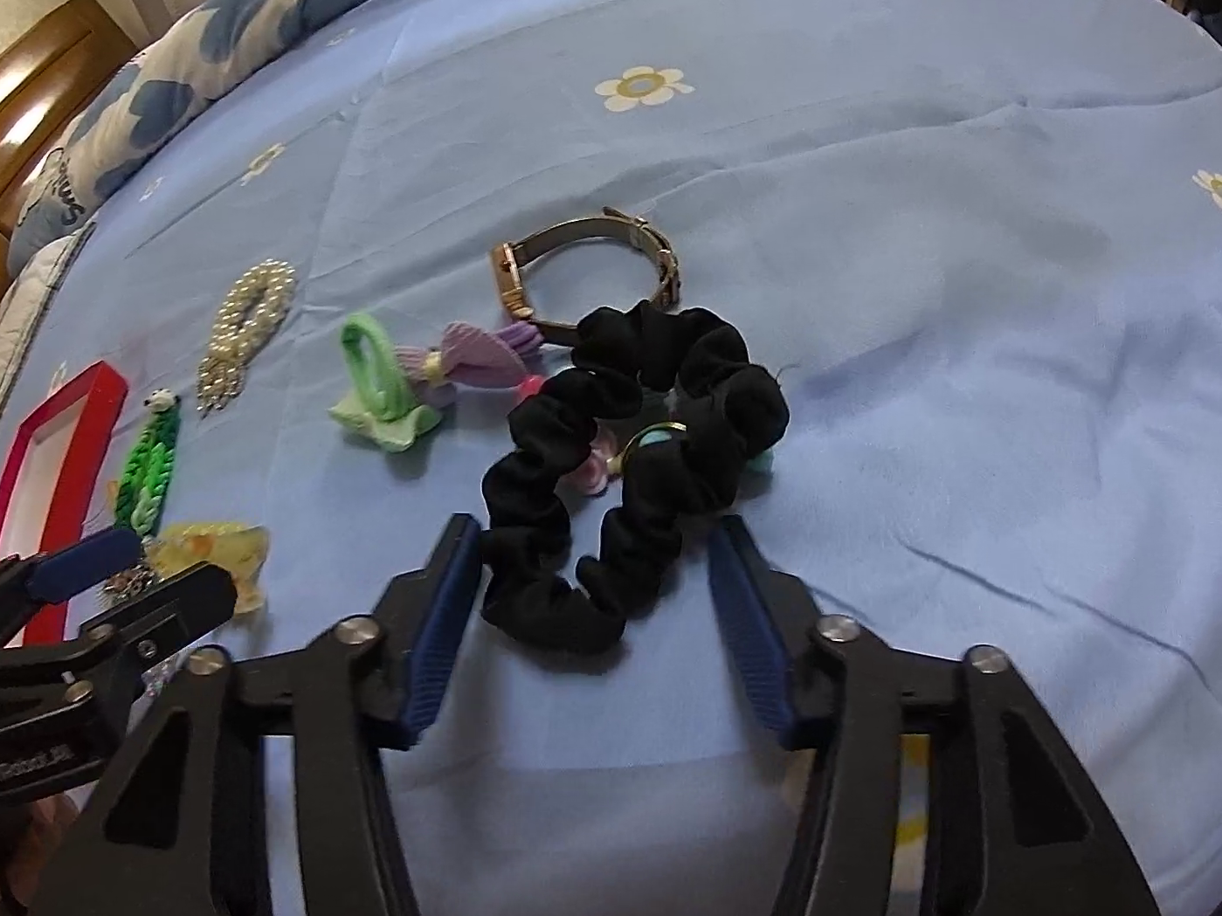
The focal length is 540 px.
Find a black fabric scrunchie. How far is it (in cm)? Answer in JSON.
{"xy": [734, 409], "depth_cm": 11.2}
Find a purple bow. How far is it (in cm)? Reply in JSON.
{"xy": [476, 358], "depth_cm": 14.9}
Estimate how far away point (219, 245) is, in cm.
31.3
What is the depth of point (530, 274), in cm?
19.7
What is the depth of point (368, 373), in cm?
17.5
